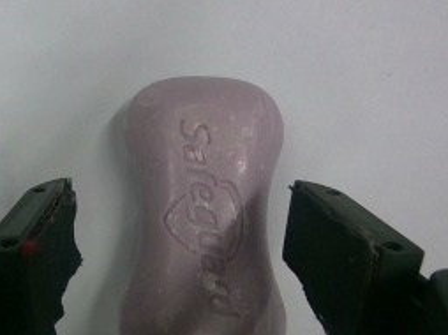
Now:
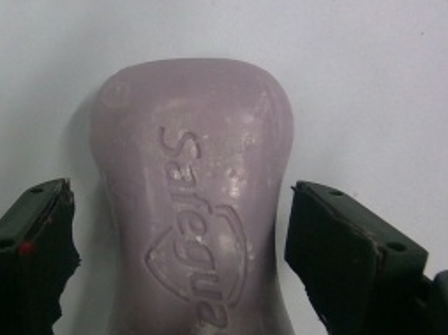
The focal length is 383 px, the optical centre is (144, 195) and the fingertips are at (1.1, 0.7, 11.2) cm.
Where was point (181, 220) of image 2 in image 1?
[193, 190]
